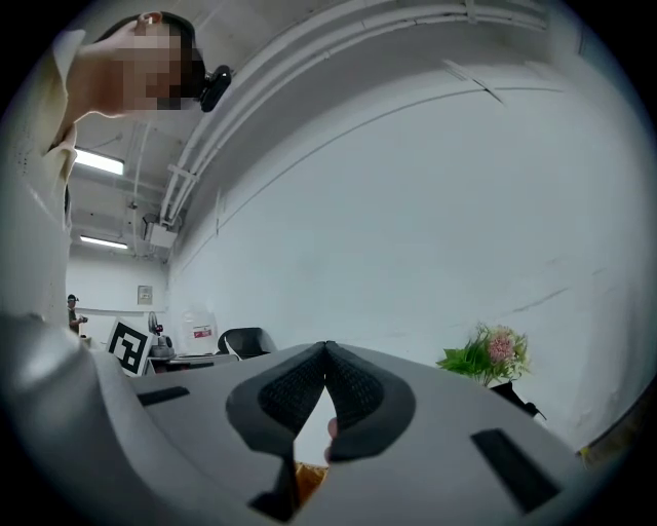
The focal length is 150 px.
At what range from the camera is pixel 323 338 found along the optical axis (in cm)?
64.8

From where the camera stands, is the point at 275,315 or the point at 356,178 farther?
the point at 275,315

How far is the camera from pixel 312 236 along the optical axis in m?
0.757

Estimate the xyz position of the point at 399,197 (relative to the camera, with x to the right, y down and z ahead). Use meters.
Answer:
(0.293, -0.276, 0.569)

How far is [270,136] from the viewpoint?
4.008ft

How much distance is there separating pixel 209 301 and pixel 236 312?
0.585 metres

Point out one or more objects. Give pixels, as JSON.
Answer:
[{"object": "box", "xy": [307, 477]}]

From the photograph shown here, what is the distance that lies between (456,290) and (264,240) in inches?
40.05

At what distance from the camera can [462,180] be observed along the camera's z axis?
443 mm

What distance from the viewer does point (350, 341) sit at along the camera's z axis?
58.7cm

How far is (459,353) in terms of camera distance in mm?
312

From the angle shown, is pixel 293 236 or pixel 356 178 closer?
pixel 356 178

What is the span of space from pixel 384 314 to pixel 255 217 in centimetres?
105.2

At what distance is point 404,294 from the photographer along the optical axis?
0.515 metres

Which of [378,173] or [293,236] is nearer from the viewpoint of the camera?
[378,173]

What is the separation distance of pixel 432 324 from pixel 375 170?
26.93 inches

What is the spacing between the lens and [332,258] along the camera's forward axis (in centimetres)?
68.5

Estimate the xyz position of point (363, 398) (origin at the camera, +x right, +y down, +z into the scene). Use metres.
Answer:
(0.018, 0.068, 0.064)
